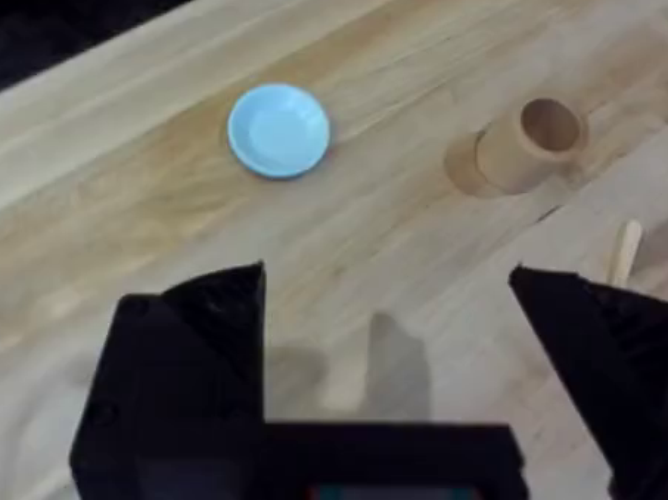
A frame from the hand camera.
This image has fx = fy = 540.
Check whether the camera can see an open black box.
no
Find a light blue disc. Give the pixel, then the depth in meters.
(279, 129), 0.43 m
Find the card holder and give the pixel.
The camera can't see the card holder from here.
